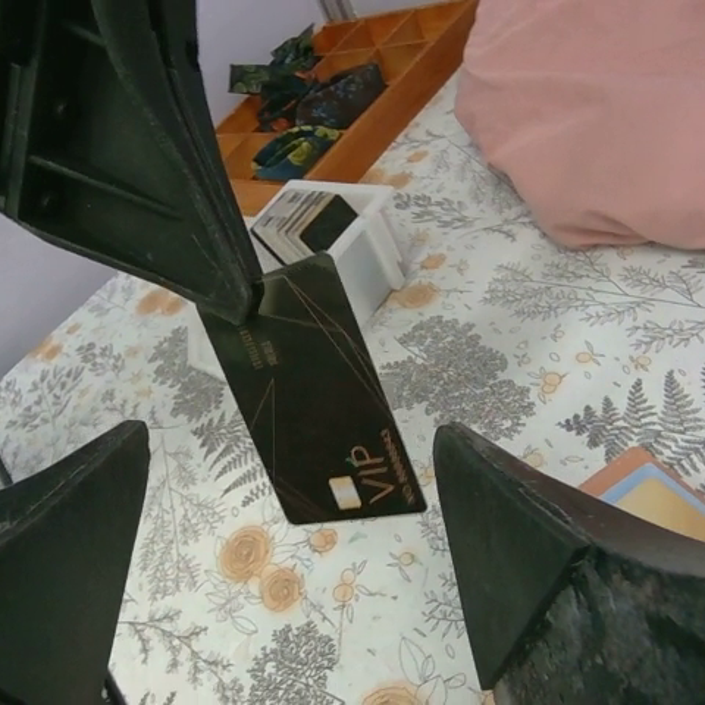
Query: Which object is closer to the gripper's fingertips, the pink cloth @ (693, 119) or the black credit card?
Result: The black credit card.
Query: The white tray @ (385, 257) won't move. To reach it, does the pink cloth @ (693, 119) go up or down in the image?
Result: Down.
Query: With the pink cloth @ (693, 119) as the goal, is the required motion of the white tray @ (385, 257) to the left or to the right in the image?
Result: Right.
